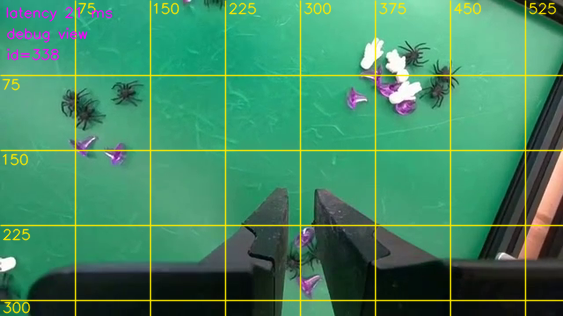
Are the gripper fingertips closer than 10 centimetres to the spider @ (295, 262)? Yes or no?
no
